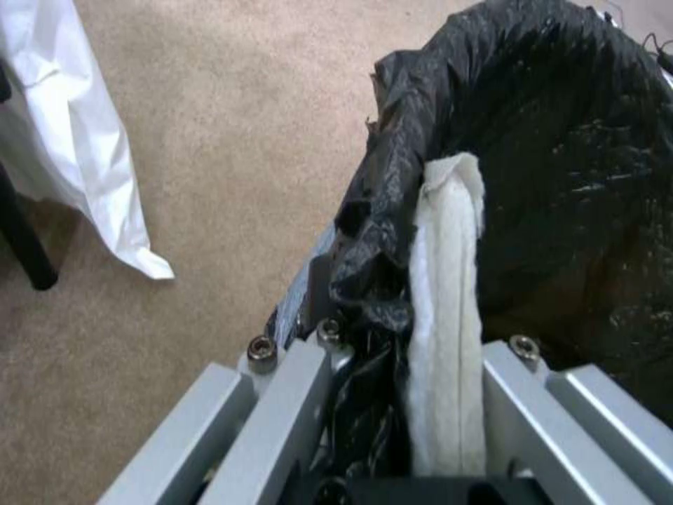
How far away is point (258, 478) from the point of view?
60 mm

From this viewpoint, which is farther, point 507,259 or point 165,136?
point 165,136

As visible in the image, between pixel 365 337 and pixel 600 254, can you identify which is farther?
pixel 600 254

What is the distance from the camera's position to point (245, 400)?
0.09 metres

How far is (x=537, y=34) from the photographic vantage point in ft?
0.43

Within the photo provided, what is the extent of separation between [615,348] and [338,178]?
0.49 m

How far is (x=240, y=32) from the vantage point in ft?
2.67

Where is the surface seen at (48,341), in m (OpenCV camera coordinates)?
(-0.330, 0.079, 0.390)

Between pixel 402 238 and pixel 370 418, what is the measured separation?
3.6cm

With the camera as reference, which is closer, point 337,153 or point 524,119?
point 524,119

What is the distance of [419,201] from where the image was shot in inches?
3.79

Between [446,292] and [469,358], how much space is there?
0.01m

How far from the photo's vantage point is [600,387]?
0.08m

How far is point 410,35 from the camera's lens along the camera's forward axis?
1.03 m

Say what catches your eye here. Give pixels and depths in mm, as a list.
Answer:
- black bag (561, 176): 183 mm

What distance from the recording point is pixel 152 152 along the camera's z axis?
0.56 meters

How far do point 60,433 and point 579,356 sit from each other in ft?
1.53

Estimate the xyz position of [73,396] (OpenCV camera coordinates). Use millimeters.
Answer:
(-286, 120, 370)
